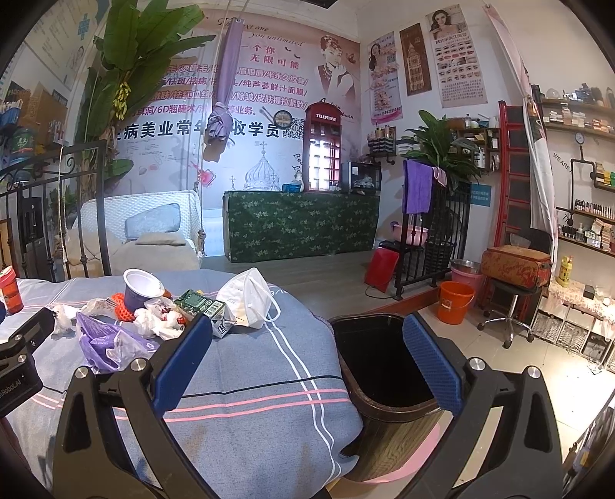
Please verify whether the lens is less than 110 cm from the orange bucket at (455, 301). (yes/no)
no
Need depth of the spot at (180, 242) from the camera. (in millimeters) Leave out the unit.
1549
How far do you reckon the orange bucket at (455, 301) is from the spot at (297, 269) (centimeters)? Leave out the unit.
144.7
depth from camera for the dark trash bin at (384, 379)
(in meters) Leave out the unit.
0.525
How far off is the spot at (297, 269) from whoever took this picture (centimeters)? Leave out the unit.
228.7
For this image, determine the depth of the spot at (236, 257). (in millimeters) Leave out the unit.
2402
